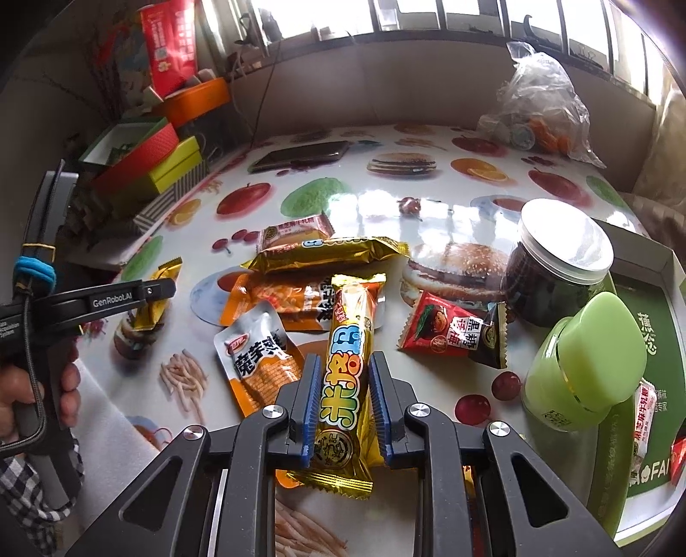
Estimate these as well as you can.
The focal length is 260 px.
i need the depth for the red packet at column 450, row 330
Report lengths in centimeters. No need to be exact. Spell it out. Fourteen centimetres
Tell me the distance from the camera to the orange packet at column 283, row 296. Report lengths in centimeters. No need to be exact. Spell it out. Nineteen centimetres
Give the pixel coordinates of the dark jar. column 556, row 274
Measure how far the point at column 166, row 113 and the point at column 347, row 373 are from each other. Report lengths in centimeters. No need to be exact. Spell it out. Sixty-three centimetres
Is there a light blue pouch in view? No
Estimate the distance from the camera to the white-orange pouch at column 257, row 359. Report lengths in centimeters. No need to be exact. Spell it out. Sixteen centimetres
